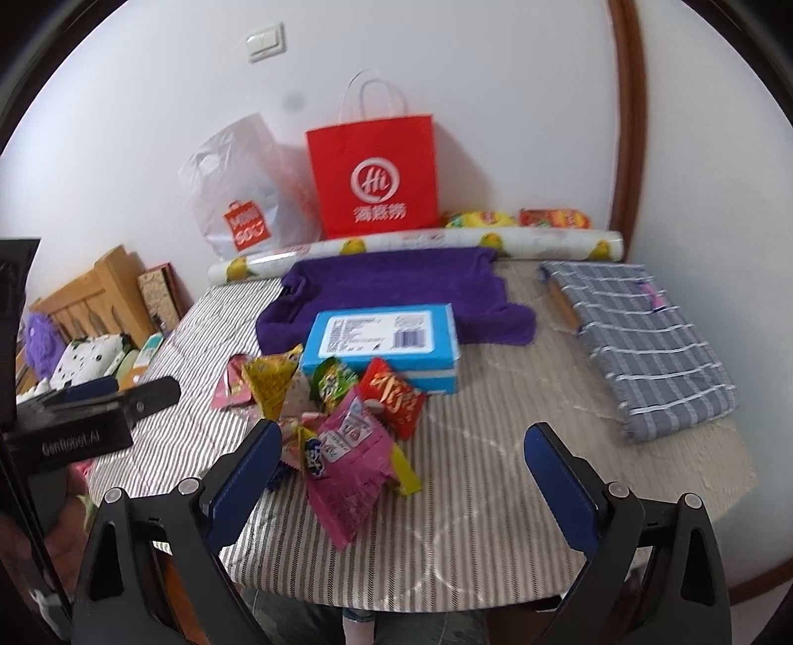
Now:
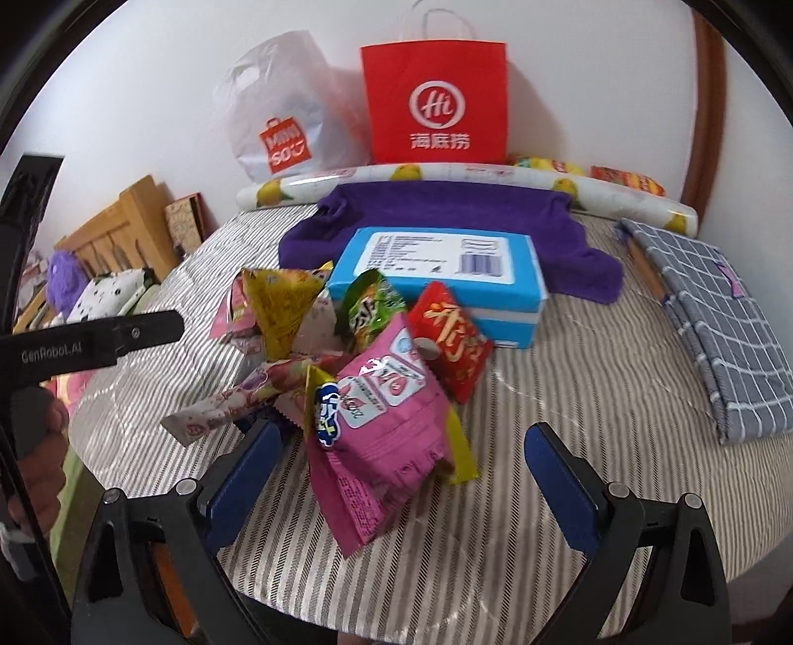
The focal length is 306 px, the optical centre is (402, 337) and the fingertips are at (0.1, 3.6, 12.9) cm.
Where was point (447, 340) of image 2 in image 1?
[387, 399]
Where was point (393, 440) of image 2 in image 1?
[356, 468]
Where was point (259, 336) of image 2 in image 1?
[255, 406]
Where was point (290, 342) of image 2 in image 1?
[280, 409]
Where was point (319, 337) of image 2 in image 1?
[299, 402]
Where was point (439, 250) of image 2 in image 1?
[379, 329]
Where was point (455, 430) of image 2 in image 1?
[399, 458]
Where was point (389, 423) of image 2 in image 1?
[353, 457]
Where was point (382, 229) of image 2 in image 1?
[336, 313]
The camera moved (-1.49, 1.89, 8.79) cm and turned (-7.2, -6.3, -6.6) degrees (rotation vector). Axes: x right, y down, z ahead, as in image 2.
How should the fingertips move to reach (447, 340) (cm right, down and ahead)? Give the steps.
Match in image 1: (387, 399)
Lens distortion: small
Corrected for the turn = (387, 399) rotated by (7.2, 6.3, 6.6) degrees = (416, 360)
Parallax in x = 416 - 447 = -31 px
Pixels from centre = 416 - 402 = 14 px
Depth = (focal length * move right - pixels from centre * move ahead) / parallax = (306 * (-1.49) - 14 * 8.79) / (-31) = (-455.94 - 123.06) / (-31) = -579 / (-31) = 18.7 cm
Right of the camera = (x - centre x) * depth / focal length = (447 - 402) * 18.7 / 306 = 2.8 cm
Down from the camera = (y - centre y) * depth / focal length = (340 - 337) * 18.7 / 306 = 0.2 cm
From the fingertips = (right, down, depth) - fingertips = (2.8, 0.2, 18.7) - (0.1, 3.6, 12.9) = (2.7, -3.4, 5.8) cm
Between the fingers? no
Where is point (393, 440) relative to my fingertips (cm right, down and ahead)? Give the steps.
Match in image 1: (356, 468)
Lens distortion: too large to triangulate
Depth ~ 12.5 cm
Right of the camera ~ -0.4 cm
Down from the camera ~ 4.4 cm
From the fingertips = (right, down, depth) - fingertips = (-0.4, 4.4, 12.5) - (0.1, 3.6, 12.9) = (-0.5, 0.8, -0.4) cm
Between the fingers? yes
